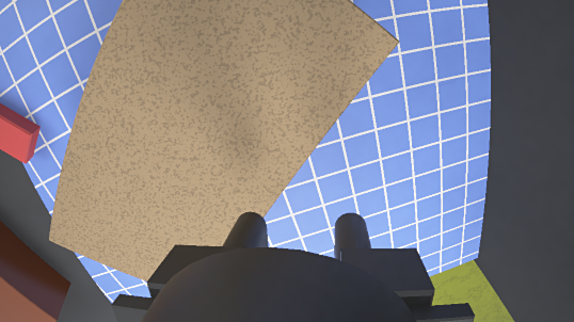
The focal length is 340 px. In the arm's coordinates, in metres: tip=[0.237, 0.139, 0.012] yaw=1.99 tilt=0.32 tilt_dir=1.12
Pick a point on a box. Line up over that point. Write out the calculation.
Box: pixel (206, 100)
Going straight down, the gripper lands at: (277, 128)
Gap right in the image ≈ -0.031 m
Gap up in the image ≈ 0.048 m
Image right, in the arm's axes = (cos(yaw), sin(yaw)) = (cos(1.99), sin(1.99)) = (-0.407, 0.913)
Image up, in the arm's axes = (-sin(yaw), cos(yaw)) = (-0.913, -0.407)
Move = gap right × image right + gap up × image up = -0.031 × (-0.407, 0.913) + 0.048 × (-0.913, -0.407) = (-0.031, -0.048) m
Target = tip + move = (0.237, 0.139) + (-0.031, -0.048) = (0.206, 0.091) m
Distance to move = √((-0.031)² + (-0.048)²) = 0.057 m
Lined up to begin with (within 0.02 m)? 0.057 ≥ 0.02, so no
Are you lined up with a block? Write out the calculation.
Block: pixel (12, 131)
Going straight down, the gripper lands at: (277, 128)
Gap right in the image ≈ -0.183 m
Gap up in the image ≈ 0.034 m
Image right, in the arm's axes = (cos(yaw), sin(yaw)) = (cos(1.99), sin(1.99)) = (-0.407, 0.913)
Image up, in the arm's axes = (-sin(yaw), cos(yaw)) = (-0.913, -0.407)
Move = gap right × image right + gap up × image up = -0.183 × (-0.407, 0.913) + 0.034 × (-0.913, -0.407) = (0.043, -0.181) m
Target = tip + move = (0.237, 0.139) + (0.043, -0.181) = (0.280, -0.042) m
Distance to move = √(0.043² + (-0.181)²) = 0.186 m
Lined up (within 0.02 m)? 0.186 ≥ 0.02, so no
